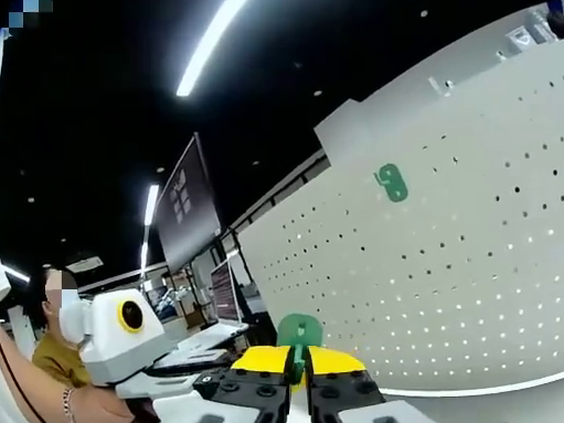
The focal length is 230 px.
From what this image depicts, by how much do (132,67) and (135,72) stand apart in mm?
55

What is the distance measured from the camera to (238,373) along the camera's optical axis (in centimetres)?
7.2

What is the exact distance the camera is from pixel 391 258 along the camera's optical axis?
0.258 m

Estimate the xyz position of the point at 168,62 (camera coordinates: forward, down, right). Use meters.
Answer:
(1.507, -1.286, -0.965)

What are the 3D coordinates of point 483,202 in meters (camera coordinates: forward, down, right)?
(0.167, -0.016, 0.198)

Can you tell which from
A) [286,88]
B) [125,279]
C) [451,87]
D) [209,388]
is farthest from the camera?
[125,279]

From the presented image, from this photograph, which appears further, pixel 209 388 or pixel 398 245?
pixel 398 245

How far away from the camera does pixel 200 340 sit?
751mm

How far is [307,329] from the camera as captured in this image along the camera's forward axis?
0.110m

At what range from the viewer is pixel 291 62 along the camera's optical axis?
202.0cm

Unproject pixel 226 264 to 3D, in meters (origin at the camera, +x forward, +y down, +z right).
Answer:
(0.824, 0.191, -0.204)

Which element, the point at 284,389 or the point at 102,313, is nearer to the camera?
the point at 284,389

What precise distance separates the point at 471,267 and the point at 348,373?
0.672 feet

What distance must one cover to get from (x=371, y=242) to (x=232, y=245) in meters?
5.984

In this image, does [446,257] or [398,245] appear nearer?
[446,257]

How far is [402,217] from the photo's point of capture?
9.48 inches

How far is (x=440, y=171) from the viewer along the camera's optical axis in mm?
199

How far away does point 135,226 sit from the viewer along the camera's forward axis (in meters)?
3.727

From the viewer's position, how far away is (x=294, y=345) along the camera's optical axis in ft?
0.350

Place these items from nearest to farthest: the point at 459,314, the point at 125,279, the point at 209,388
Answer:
the point at 209,388 < the point at 459,314 < the point at 125,279

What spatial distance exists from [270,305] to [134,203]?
3.550 meters

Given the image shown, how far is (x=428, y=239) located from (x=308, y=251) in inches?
7.48

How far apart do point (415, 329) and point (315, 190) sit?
239 mm
